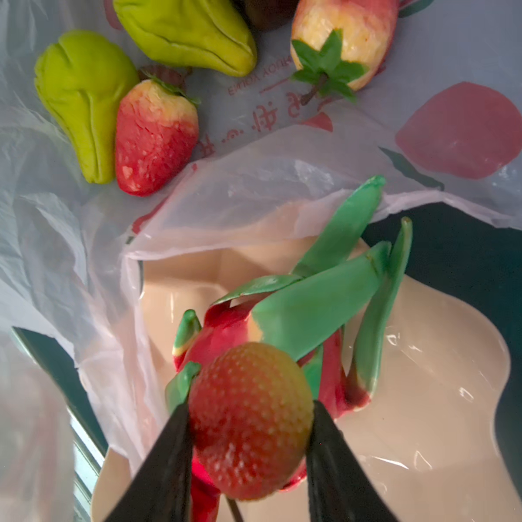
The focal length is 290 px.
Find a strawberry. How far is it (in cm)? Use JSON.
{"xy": [157, 129], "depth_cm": 19.1}
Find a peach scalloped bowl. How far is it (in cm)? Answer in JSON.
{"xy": [421, 439], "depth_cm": 18.7}
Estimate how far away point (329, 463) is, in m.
0.074
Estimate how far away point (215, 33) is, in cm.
18.5
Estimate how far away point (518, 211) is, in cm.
18.0
